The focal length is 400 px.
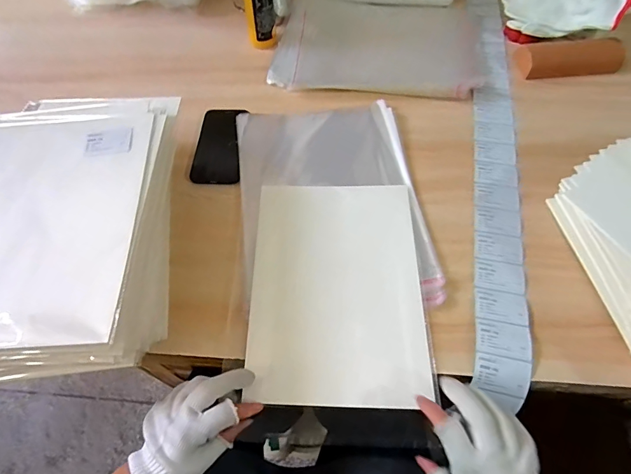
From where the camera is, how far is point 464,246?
0.541 metres

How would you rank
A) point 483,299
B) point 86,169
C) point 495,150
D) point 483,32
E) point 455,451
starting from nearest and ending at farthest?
point 455,451, point 86,169, point 483,299, point 495,150, point 483,32

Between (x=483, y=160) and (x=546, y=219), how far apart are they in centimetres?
11.7

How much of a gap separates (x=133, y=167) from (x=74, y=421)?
3.466 ft

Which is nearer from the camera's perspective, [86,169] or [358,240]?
[86,169]

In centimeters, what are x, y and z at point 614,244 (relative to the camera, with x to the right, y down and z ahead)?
(33.4, 0.8, 47.5)

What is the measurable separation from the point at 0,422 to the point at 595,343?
4.739 ft

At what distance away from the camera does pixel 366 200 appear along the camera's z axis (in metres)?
0.559

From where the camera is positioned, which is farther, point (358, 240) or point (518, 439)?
point (358, 240)

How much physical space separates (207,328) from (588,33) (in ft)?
2.573

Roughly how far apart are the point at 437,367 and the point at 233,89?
527 millimetres

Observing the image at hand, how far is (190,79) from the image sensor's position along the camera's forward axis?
27.00 inches

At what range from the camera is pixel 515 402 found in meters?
0.460

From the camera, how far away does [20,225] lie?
41.2 centimetres

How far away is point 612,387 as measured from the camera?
0.463 meters

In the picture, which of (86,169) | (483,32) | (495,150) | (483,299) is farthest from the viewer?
(483,32)

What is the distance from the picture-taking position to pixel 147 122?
1.607 ft

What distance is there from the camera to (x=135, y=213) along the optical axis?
0.417 m

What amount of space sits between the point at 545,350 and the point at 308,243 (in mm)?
301

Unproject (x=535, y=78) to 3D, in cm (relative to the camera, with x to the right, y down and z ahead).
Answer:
(36.2, -26.2, 69.0)

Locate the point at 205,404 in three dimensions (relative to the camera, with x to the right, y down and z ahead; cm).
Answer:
(-11.2, 16.9, 40.1)

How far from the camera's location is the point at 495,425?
385mm
